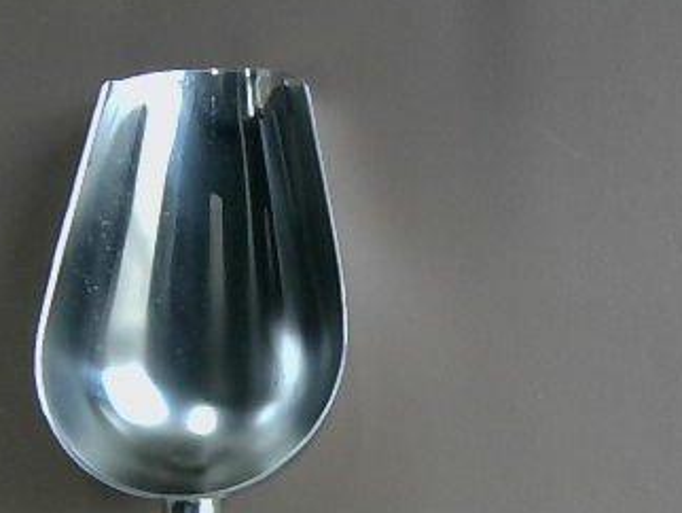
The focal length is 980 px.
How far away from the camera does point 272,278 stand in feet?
1.05

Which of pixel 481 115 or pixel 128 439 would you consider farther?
pixel 481 115

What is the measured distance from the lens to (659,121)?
0.32m

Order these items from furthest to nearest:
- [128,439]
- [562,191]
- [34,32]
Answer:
[34,32]
[562,191]
[128,439]

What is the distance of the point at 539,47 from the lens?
1.089 feet

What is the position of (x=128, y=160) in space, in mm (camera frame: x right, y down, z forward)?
(-68, -31, 331)

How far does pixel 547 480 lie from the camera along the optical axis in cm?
31.9

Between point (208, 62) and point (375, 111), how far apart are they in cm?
6.0

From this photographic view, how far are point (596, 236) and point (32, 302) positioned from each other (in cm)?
19.6

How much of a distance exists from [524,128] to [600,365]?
0.08 m

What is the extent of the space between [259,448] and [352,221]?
0.277ft

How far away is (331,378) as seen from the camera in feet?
1.00

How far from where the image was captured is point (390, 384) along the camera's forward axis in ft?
1.09

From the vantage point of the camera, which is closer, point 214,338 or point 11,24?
point 214,338

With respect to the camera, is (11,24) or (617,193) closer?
(617,193)

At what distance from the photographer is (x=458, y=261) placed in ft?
1.08

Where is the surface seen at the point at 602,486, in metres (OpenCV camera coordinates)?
(0.087, 0.077, 0.316)

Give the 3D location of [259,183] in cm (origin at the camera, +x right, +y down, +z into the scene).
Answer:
(-2.6, -2.3, 32.8)

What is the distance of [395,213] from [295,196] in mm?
36

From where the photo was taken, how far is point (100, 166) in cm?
33.0

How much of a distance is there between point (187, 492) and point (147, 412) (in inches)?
1.21

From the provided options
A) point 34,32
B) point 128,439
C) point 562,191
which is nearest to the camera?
point 128,439

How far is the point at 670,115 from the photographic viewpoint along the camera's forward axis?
32.2 centimetres
